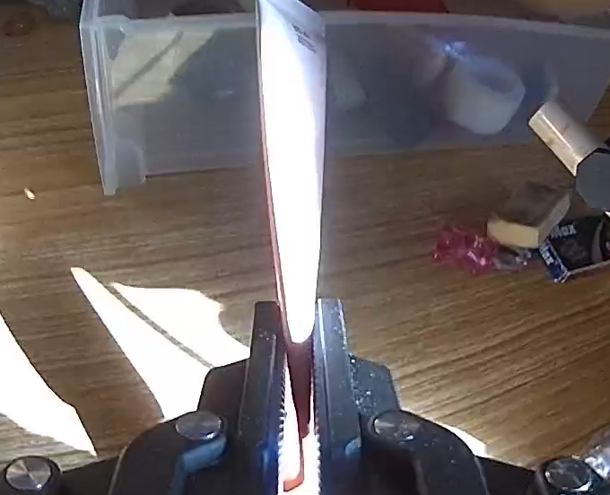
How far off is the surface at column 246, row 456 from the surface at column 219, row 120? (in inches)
About 6.1 inches, straight-line.
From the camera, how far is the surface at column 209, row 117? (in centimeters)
Depth: 20.3 centimeters.
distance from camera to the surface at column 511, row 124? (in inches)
Looks like 10.2 inches.
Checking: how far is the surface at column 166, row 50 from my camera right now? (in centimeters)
Looks like 17.2 centimeters.
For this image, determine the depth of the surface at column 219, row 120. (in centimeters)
Close to 20.7 centimeters.
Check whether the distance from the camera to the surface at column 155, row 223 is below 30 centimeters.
yep
